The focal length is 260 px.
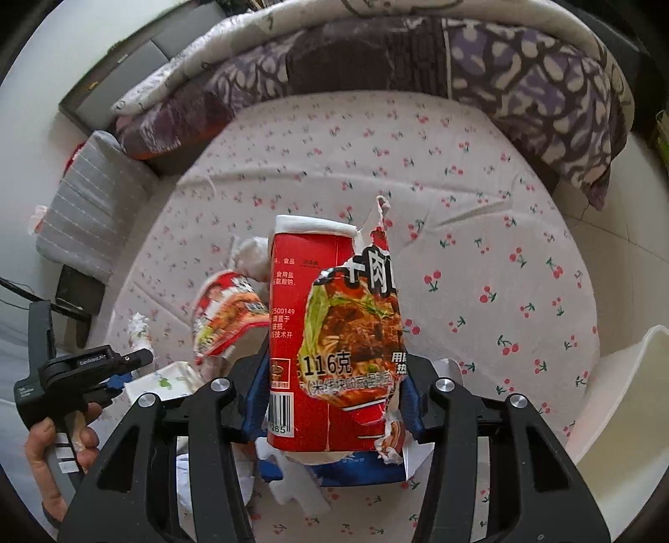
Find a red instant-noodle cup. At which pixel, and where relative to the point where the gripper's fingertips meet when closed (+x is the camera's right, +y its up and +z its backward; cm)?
(318, 334), offset (-0.7, 1.5, 4.2)

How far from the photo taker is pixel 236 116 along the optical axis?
0.429 metres

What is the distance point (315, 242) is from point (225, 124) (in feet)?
1.928

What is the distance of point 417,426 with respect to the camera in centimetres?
6.7

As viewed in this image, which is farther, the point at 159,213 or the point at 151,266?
the point at 159,213

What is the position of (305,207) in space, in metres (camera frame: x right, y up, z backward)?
(-0.029, 0.065, -0.250)

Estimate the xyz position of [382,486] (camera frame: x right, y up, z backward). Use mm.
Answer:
(34, -153, -136)

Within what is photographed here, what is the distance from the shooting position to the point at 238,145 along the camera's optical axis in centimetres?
35.1

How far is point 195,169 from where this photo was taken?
14.66 inches

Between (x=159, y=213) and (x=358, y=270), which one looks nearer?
(x=358, y=270)

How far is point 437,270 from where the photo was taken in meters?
0.185

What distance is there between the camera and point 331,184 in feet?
0.808

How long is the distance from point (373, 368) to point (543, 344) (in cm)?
14.4

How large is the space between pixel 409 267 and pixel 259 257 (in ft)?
0.374

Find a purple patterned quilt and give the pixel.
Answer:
(502, 75)

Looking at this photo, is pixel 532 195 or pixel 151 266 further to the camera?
pixel 151 266

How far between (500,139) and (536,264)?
0.516 feet

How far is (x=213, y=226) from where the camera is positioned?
0.296 meters

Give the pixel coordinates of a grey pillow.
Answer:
(92, 201)

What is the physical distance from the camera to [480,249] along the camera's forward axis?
0.584 feet
